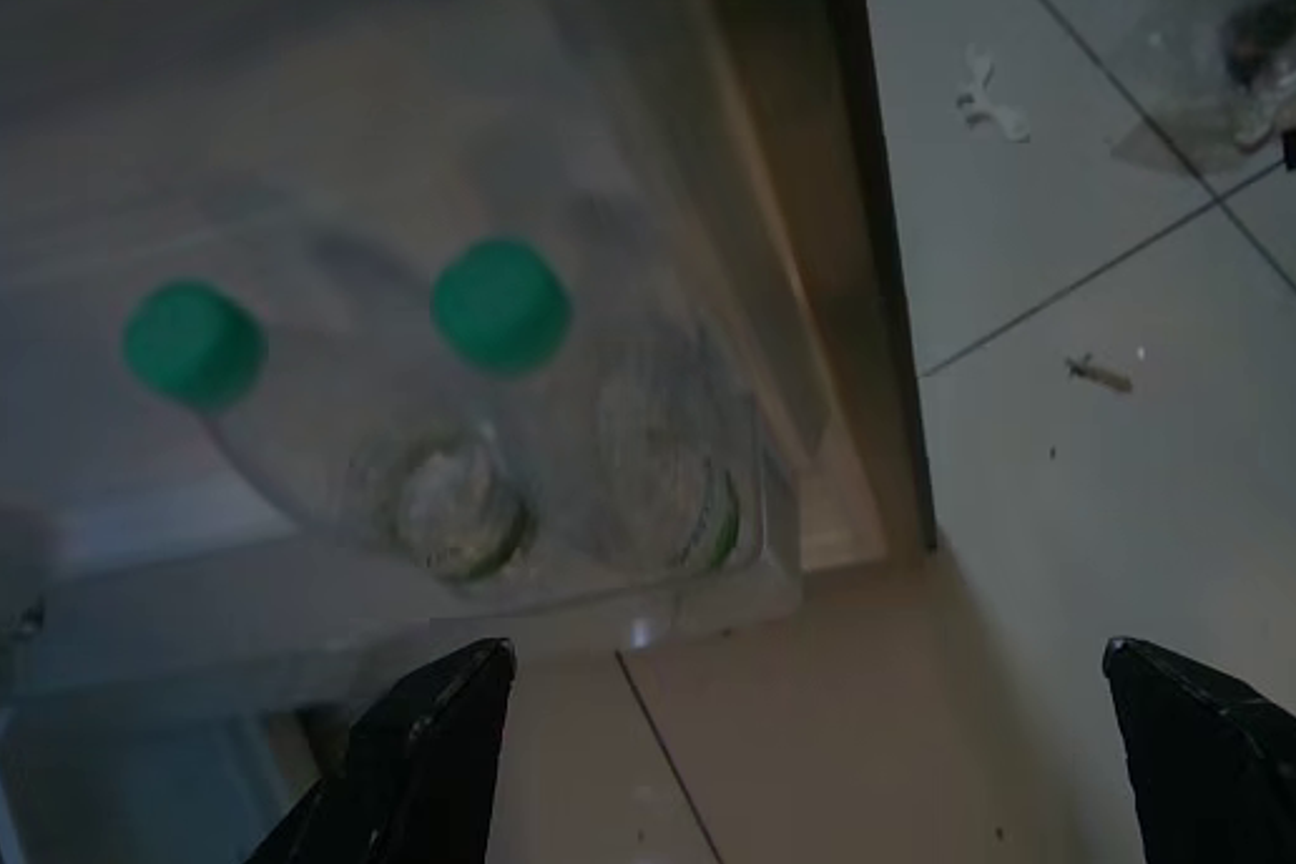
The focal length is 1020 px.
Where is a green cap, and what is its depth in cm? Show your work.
Position in the image: (194, 345)
Edge pixels: (169, 397), (220, 294)
Size in pixels = sqrt((220 - 169)**2 + (397 - 294)**2) = 115 px
Physical size ~ 2.8 cm
Depth = focal length * physical size / size in pixels = 1020 * 2.8 / 115 = 24.8 cm
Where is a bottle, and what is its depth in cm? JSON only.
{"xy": [596, 465], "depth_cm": 28.3}
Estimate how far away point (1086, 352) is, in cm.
75.6
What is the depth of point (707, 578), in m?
0.342
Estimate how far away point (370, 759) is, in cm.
8.2
